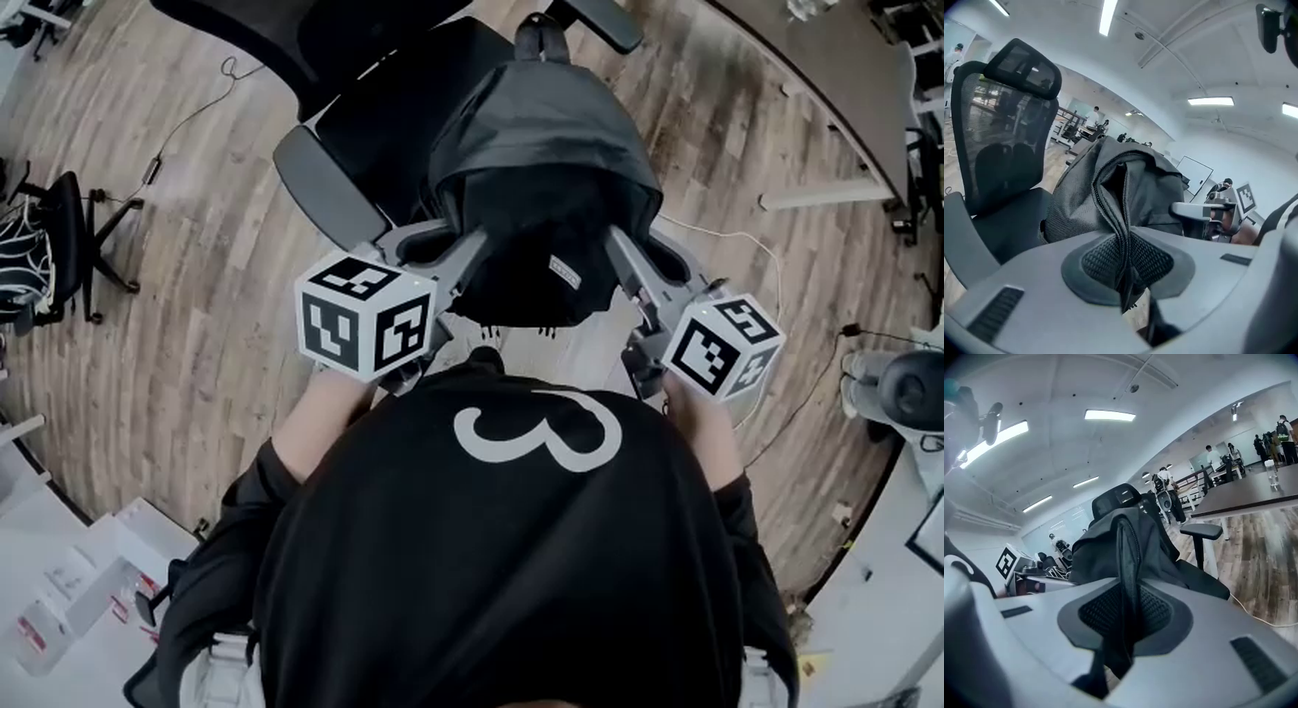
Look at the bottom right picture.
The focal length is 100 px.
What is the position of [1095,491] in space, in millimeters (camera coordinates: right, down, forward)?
(-1327, -2045, 5178)

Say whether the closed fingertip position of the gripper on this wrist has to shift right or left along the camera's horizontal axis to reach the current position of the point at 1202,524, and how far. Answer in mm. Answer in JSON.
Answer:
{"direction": "right", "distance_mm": 405}

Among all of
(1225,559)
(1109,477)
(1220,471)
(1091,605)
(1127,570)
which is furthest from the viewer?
(1109,477)

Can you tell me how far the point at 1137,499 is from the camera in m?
0.704

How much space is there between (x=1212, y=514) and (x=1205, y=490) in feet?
8.908

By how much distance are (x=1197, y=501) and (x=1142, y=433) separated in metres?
2.901

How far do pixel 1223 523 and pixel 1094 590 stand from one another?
1.656 meters

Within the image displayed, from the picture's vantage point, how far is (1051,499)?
14.138 ft

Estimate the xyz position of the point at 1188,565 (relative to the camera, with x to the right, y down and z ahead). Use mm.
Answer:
(451, 242, 607)

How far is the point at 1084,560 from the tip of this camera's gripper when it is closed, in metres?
0.063

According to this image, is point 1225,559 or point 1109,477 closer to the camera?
point 1225,559

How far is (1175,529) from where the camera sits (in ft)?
7.555

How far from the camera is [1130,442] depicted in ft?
10.487

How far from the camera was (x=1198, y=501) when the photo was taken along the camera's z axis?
2652mm

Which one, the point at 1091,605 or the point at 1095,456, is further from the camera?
the point at 1095,456

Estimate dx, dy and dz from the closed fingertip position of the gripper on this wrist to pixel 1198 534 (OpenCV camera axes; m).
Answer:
(0.351, -0.030, 0.296)

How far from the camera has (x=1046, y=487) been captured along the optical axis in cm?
380.8

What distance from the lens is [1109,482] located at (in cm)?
533.2

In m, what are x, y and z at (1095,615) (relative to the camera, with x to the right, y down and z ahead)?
(-0.022, 0.066, 0.069)

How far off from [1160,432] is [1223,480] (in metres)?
2.323

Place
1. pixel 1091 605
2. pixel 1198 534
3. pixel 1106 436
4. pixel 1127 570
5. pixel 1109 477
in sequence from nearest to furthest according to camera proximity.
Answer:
1. pixel 1091 605
2. pixel 1127 570
3. pixel 1198 534
4. pixel 1106 436
5. pixel 1109 477

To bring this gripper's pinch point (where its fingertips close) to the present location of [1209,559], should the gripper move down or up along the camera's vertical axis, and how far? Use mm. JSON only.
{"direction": "down", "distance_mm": 219}

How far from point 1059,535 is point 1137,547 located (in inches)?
200.03

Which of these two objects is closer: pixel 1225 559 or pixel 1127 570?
pixel 1127 570

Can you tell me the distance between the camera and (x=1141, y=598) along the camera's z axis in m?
0.089

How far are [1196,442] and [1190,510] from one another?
131.72 inches

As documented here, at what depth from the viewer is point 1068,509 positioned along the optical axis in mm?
4718
